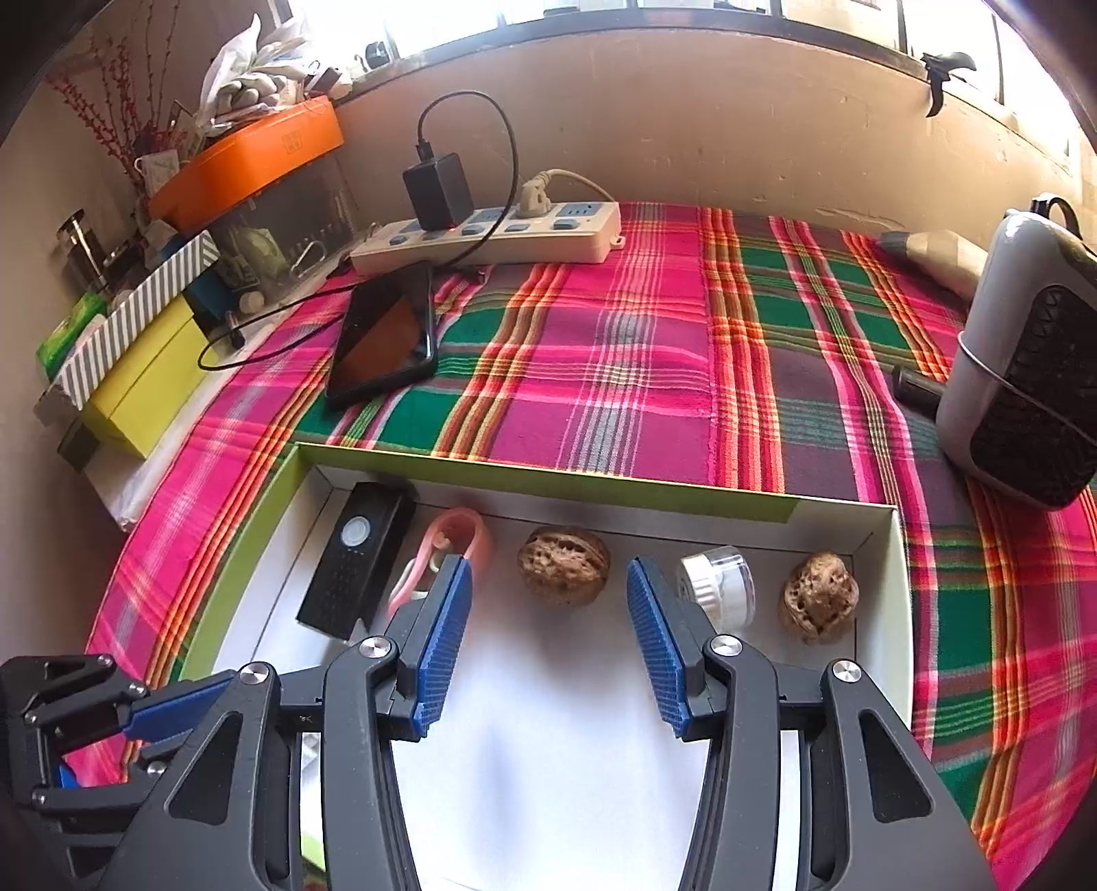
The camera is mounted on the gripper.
(1) To drag the walnut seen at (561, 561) away from the dark phone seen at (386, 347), should I pull it leftward in the picture?
Solution: no
(2) If someone said the walnut is to the right of the dark phone in this photo, would they be wrong?
Solution: no
(3) Does the dark phone fall short of being as far from the camera as the walnut?
Solution: no
